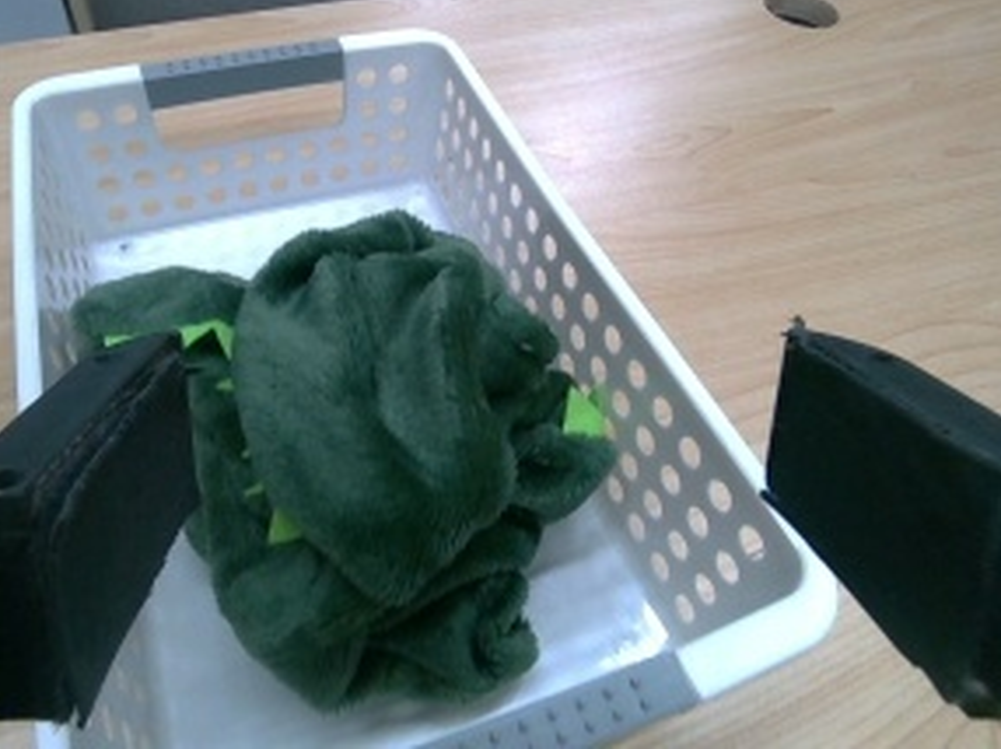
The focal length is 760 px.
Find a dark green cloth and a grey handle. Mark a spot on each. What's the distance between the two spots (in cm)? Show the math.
Dark green cloth: at (390, 460), depth ≈ 16.5 cm
Grey handle: at (257, 71), depth ≈ 30.0 cm
Gap across the image ≈ 14.1 cm
Depth gap = 30.0 - 16.5 = 13.5 cm
Total distance = sqrt(gap across the image^2 + depth gap^2) = sqrt(14.1^2 + 13.5^2) = 19.5 cm
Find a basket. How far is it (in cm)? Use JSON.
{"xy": [684, 593], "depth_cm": 22.5}
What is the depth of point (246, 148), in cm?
32.1
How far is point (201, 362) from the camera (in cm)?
22.0
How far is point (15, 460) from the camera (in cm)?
6.7
